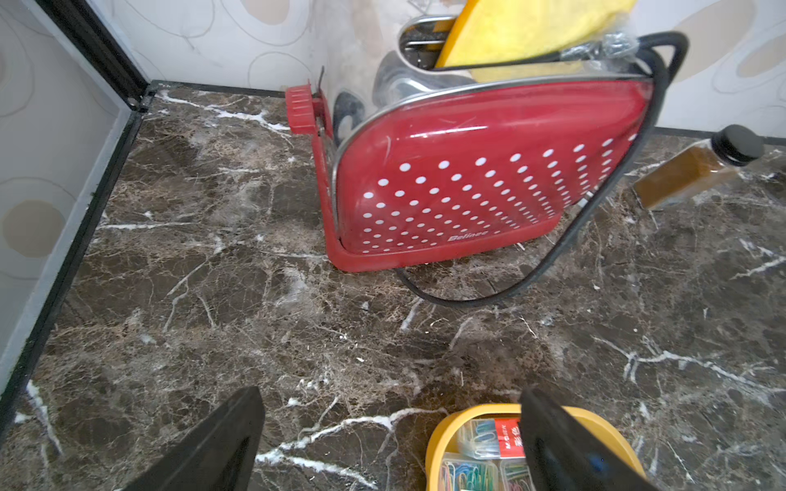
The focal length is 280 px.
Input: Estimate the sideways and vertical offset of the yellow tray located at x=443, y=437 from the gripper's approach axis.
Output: Right 3.9 cm / down 11.6 cm
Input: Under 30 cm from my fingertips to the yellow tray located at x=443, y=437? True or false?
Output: True
